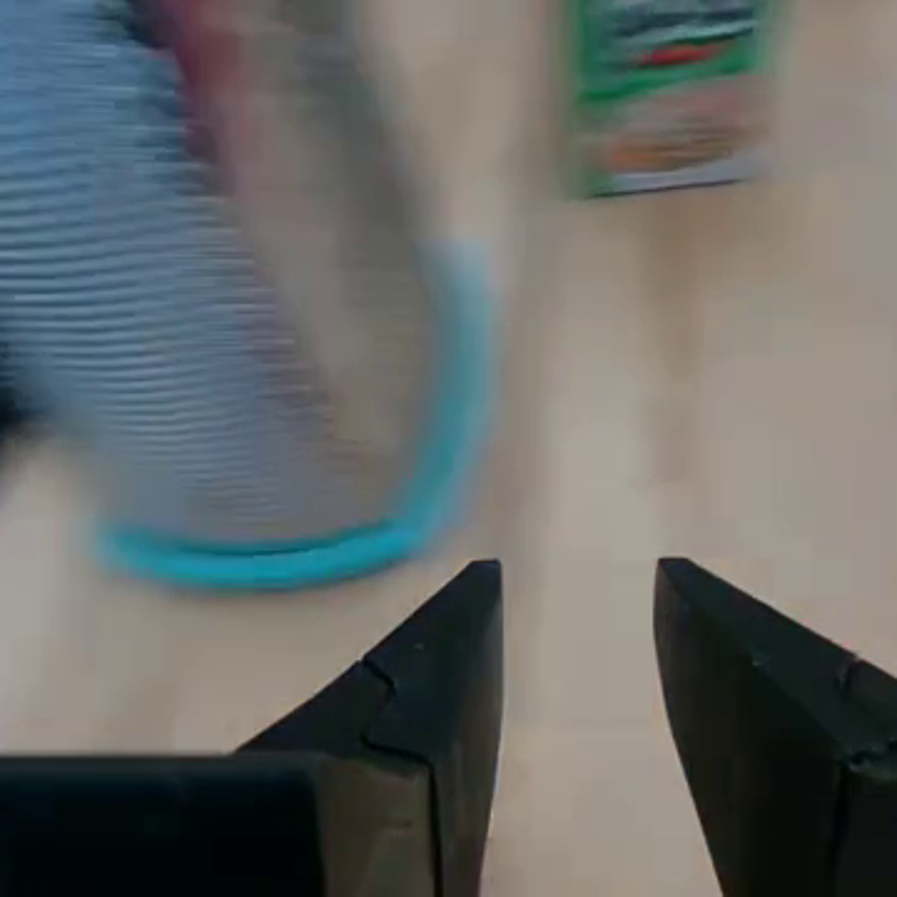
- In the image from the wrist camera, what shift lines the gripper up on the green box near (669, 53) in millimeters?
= right 50; up 89
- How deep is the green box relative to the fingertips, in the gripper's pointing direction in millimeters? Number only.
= 223
